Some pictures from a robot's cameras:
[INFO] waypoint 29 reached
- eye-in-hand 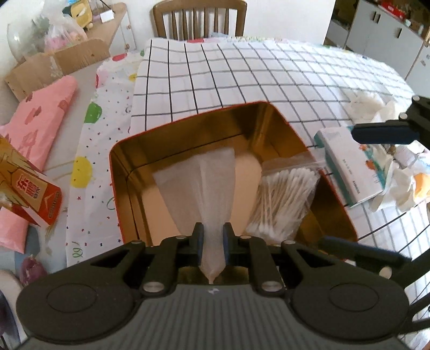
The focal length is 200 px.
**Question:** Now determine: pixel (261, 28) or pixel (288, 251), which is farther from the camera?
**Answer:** pixel (261, 28)

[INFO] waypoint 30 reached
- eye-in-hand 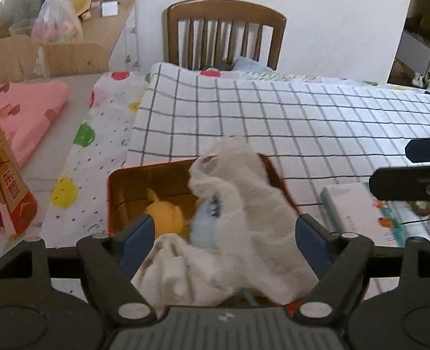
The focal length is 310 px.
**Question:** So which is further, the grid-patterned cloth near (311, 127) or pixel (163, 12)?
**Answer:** pixel (163, 12)

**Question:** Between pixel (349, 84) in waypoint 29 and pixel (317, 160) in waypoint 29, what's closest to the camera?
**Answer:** pixel (317, 160) in waypoint 29

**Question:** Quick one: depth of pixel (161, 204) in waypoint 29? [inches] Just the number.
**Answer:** 8.5

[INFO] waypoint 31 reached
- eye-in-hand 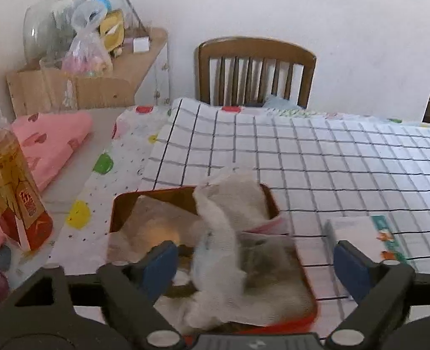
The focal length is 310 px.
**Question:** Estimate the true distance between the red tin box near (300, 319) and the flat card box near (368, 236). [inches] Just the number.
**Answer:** 6.8

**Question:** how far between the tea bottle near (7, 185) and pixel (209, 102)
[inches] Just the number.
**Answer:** 41.4

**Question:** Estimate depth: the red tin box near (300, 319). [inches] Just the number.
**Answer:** 8.9

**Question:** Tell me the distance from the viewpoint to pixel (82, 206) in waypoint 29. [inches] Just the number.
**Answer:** 8.4

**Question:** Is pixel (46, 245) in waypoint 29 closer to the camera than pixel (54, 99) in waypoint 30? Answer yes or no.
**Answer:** Yes

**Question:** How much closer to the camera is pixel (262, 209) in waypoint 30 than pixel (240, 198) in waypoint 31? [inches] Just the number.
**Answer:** 2.3

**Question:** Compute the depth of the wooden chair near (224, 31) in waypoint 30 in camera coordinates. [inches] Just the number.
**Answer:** 44.5

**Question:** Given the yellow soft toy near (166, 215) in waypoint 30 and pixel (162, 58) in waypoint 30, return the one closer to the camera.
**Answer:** yellow soft toy near (166, 215) in waypoint 30

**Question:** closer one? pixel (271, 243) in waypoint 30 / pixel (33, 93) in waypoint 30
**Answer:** pixel (271, 243) in waypoint 30

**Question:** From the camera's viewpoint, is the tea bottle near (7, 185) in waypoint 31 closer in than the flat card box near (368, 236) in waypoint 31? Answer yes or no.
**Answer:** Yes

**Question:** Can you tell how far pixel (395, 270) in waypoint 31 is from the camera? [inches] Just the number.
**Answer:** 3.4

